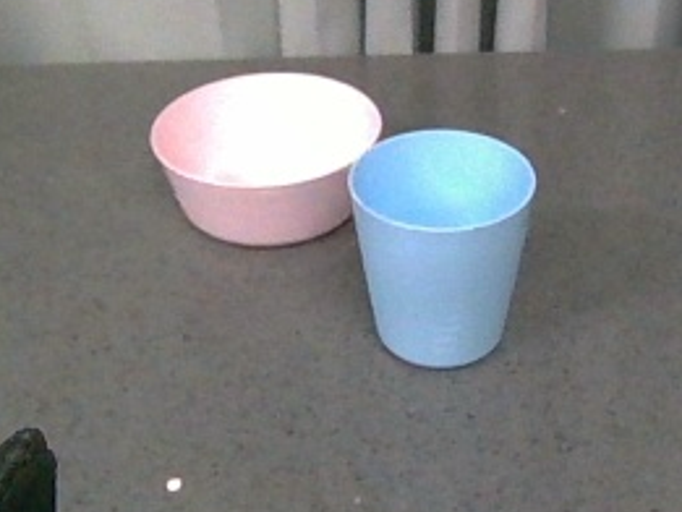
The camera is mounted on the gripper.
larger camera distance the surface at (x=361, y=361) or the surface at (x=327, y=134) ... surface at (x=327, y=134)
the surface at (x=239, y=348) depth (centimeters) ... 47
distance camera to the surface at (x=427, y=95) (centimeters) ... 66
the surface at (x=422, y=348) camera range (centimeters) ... 45
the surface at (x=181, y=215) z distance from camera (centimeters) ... 56
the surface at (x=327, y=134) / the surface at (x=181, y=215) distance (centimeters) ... 9
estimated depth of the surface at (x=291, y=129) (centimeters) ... 60
